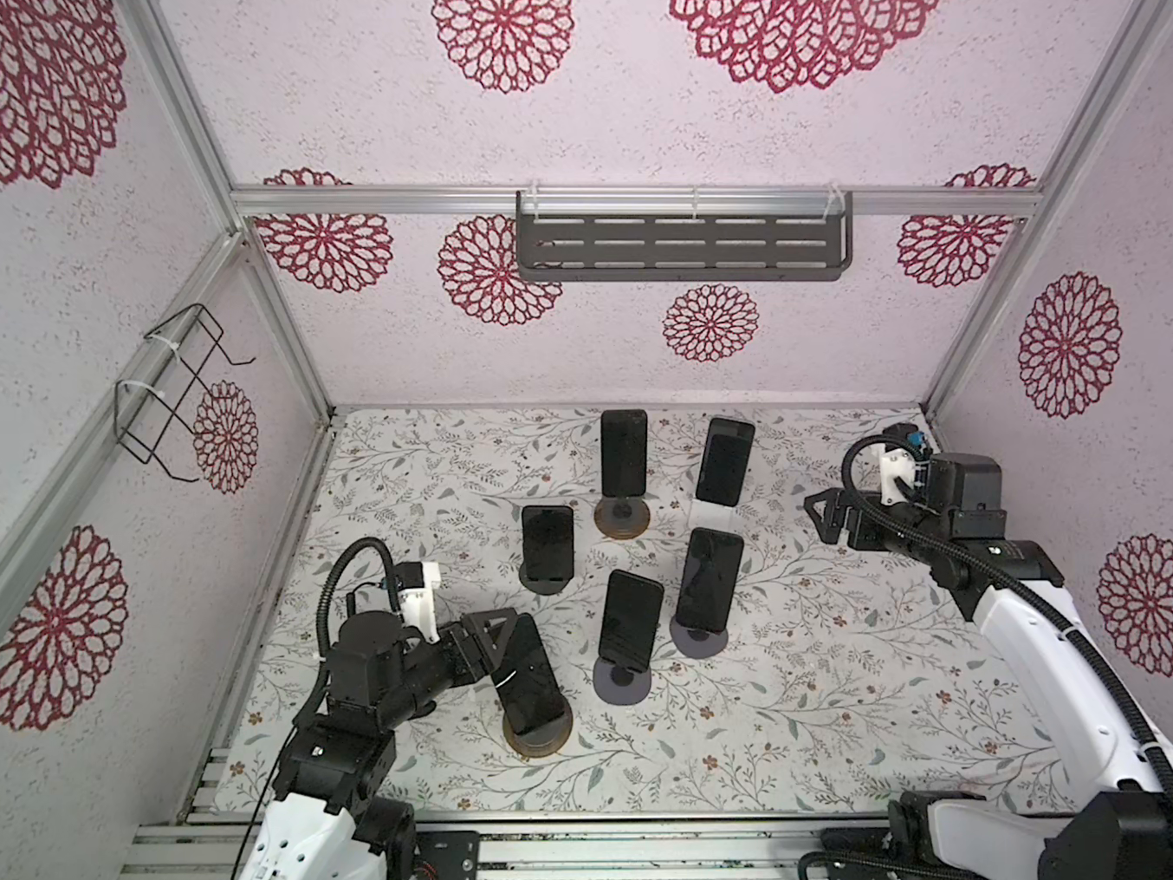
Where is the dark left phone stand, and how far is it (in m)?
(538, 577), 0.961 m
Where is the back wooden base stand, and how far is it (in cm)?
(618, 518), 107.4 cm
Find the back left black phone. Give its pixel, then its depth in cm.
(624, 440), 97.6 cm
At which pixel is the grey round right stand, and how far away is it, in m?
(694, 642), 0.937 m
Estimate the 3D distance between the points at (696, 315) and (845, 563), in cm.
48.9
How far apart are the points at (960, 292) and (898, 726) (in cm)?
71.8
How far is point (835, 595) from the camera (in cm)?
98.8
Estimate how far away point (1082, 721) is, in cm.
45.2
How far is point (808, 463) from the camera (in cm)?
115.8
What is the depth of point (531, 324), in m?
1.141
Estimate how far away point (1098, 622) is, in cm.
88.2
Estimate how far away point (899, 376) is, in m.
1.251
